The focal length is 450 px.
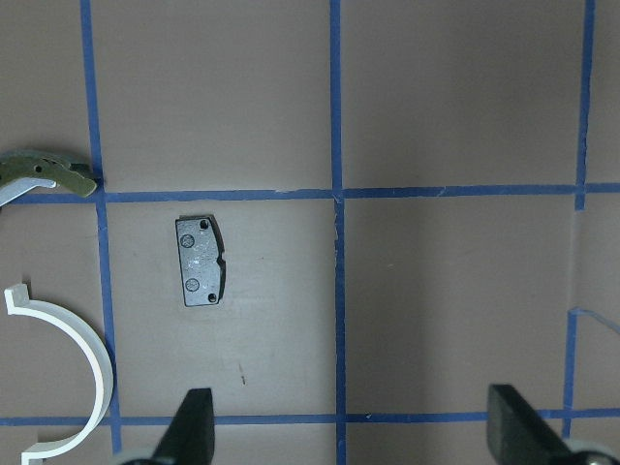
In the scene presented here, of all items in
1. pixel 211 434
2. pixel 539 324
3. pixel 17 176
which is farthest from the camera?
pixel 539 324

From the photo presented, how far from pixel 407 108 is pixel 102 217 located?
32.4 cm

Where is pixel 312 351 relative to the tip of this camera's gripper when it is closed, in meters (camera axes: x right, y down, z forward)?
(-0.013, 0.065, 0.310)

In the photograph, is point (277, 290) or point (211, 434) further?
point (277, 290)

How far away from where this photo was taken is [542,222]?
1.484ft

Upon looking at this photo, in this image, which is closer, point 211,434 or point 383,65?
point 211,434

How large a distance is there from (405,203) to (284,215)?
0.122 metres

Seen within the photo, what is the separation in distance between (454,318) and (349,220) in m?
0.150

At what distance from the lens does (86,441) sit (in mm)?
483

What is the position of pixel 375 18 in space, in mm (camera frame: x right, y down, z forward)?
(60, -206, 429)

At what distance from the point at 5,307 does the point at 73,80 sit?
243 millimetres

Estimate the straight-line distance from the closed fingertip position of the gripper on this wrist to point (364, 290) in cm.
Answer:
30.4

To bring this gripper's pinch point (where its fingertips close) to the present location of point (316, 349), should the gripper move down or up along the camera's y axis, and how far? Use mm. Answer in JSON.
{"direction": "down", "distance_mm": 63}

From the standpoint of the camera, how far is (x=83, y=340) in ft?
1.466

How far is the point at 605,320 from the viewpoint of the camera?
0.465 m

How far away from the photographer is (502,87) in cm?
43.7

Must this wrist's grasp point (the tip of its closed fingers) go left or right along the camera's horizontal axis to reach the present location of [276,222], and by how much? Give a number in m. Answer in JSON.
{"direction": "left", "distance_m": 0.049}

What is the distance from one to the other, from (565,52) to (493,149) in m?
0.113

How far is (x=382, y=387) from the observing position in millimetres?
474

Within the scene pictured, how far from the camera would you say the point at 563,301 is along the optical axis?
1.517ft

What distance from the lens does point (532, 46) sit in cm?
43.2

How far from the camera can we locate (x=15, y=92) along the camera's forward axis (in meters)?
0.439

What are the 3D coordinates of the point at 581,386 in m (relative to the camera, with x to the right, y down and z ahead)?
(0.285, 0.160, 0.473)

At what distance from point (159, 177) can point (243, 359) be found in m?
0.206

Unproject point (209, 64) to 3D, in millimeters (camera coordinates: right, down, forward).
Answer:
(-100, -165, 435)

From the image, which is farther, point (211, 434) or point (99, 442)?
point (99, 442)

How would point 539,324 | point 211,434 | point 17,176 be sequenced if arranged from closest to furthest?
point 211,434 → point 17,176 → point 539,324
